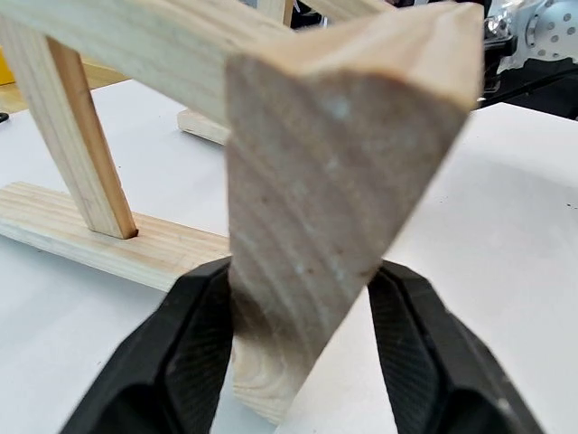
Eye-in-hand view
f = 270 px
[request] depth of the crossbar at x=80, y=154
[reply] 12.6cm
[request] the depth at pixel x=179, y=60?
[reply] 6.9cm
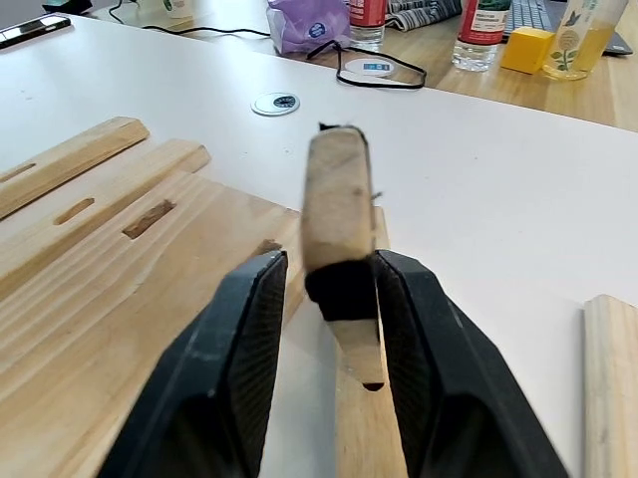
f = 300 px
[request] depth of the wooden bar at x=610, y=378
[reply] 14.5cm
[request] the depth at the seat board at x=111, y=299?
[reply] 17.0cm
